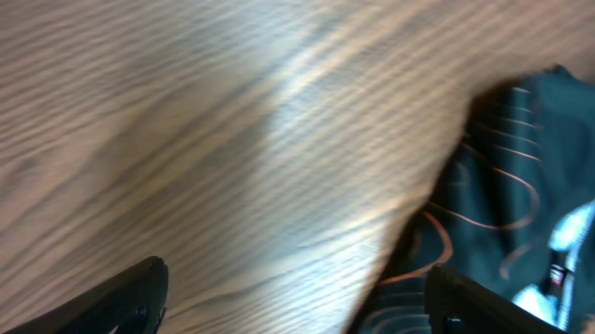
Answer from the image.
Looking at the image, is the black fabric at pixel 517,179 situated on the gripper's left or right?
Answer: Right.
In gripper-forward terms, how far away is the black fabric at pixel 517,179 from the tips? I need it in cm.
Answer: 8.3 centimeters.
